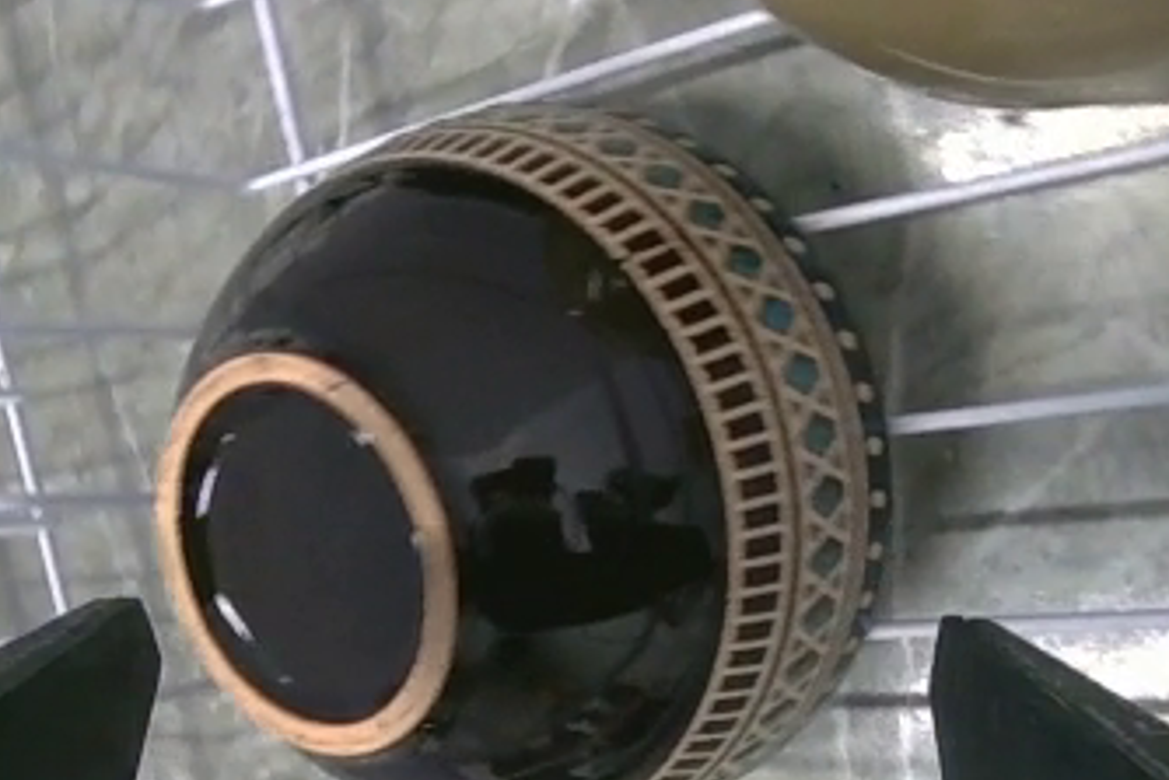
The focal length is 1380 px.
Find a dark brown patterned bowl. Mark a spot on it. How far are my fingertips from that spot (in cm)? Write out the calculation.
Where the fingertips would meet: at (538, 640), depth ≈ 14.9 cm
Dark brown patterned bowl: at (523, 470), depth ≈ 16.3 cm
Forward = object depth - fingertip depth = 16.3 - 14.9 = 1.4 cm
Right of the fingertips ≈ -0.2 cm
Down from the fingertips ≈ -1.9 cm
Total distance = sqrt(forward^2 + right^2 + down^2) = sqrt(1.4^2 + (-0.2)^2 + (-1.9)^2) = 2.4 cm
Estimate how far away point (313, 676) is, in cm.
17.9
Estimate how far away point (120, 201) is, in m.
0.311
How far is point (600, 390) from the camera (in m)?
0.166
